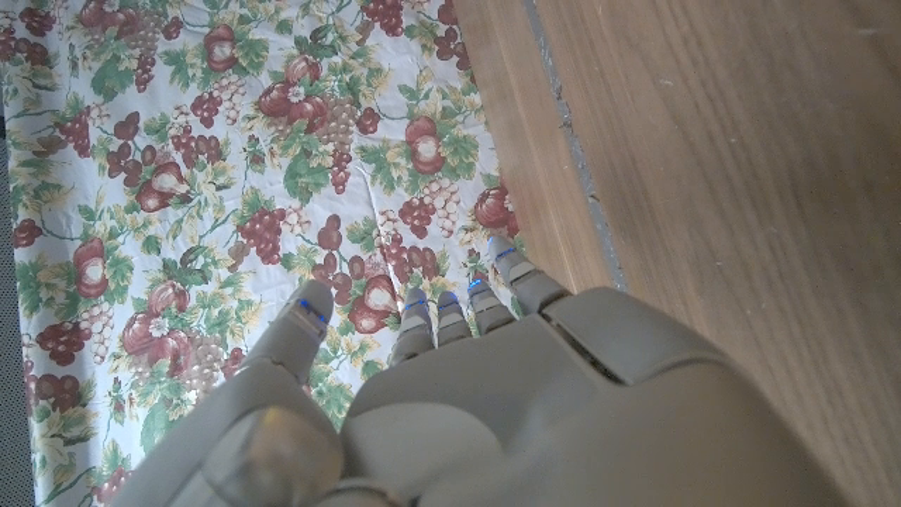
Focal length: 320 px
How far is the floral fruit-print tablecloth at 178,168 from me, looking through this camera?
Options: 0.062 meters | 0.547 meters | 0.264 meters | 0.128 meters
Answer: 0.547 meters
